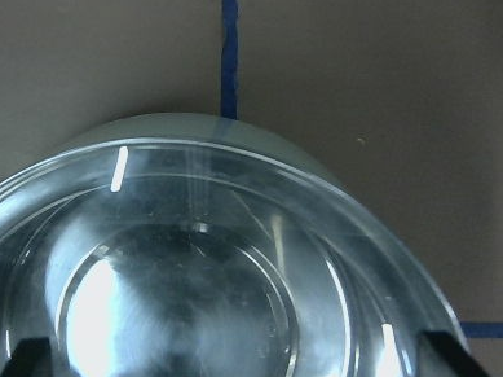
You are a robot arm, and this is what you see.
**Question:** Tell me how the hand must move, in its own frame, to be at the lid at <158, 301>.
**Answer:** Left: 28 mm; down: 60 mm; forward: 179 mm.

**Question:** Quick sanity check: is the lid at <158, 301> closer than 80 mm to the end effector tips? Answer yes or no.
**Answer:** No.

